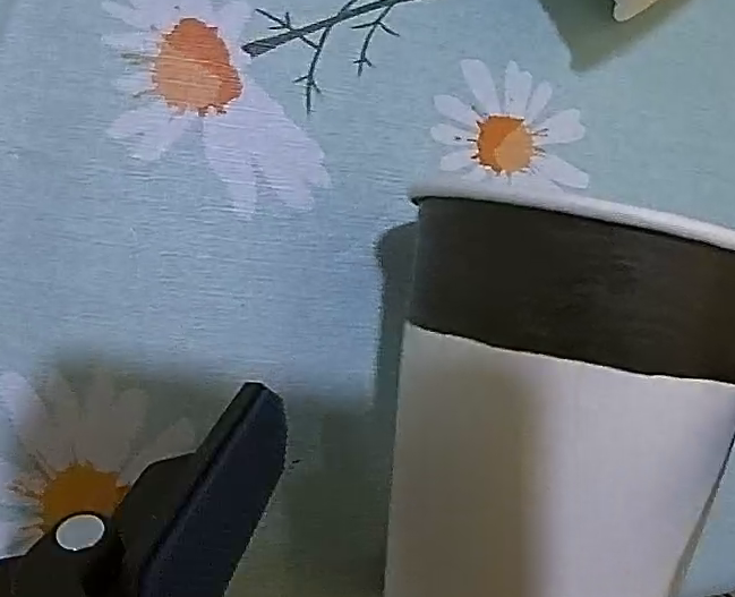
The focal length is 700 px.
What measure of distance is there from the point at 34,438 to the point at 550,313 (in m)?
0.111

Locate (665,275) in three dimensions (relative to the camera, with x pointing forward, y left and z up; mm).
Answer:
(91, -41, 3)

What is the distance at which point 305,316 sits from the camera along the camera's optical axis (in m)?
0.151

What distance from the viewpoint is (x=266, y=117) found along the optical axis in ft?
0.489

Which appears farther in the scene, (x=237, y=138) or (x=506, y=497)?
(x=237, y=138)

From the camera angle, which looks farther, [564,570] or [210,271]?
[210,271]

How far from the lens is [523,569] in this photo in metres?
0.102

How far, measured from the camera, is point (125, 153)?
14.2 centimetres

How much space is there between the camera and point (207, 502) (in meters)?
0.095

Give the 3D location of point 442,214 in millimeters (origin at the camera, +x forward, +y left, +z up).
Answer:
(108, -12, 13)

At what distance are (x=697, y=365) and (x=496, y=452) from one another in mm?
33

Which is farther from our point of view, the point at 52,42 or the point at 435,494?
the point at 52,42

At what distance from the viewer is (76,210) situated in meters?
0.140

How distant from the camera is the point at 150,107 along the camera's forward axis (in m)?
0.143

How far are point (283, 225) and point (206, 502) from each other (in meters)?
0.070

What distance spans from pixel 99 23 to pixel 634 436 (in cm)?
13.6

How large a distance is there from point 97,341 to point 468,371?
81 millimetres

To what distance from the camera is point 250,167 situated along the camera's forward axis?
148mm

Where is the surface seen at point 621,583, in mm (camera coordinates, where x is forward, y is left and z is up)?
(101, -38, -47)

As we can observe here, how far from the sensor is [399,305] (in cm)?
15.5
